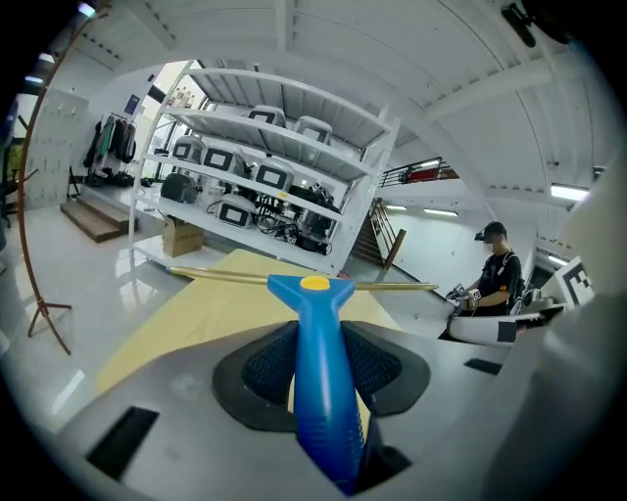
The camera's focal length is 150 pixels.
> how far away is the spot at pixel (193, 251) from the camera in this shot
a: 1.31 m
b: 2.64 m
a
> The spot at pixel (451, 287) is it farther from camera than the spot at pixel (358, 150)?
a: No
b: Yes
b
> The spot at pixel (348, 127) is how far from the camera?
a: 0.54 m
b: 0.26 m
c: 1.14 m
c
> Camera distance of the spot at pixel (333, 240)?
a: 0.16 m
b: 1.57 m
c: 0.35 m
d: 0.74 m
b
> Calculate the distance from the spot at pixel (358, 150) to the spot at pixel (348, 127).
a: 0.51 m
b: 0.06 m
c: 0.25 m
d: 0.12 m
c
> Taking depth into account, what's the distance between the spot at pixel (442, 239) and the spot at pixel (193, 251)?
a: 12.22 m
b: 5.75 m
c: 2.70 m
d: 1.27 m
b
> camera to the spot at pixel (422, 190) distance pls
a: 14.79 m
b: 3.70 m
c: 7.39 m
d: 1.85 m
b
